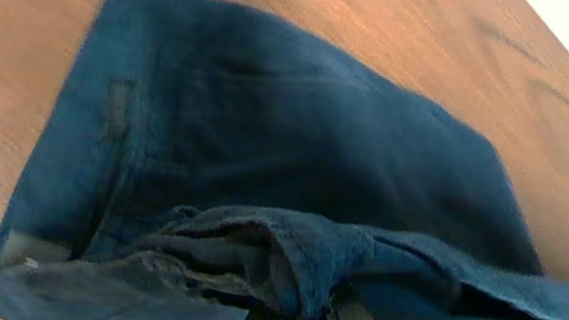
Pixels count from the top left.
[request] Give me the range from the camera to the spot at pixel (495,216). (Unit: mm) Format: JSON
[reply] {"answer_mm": 441}
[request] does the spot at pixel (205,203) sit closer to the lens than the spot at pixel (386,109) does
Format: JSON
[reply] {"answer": true}
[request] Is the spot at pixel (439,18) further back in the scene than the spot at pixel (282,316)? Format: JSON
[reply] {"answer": true}
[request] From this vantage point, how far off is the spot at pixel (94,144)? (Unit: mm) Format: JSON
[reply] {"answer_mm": 286}
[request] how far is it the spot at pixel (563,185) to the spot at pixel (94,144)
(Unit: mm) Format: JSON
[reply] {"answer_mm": 459}
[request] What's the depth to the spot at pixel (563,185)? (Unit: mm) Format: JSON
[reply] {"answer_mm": 505}
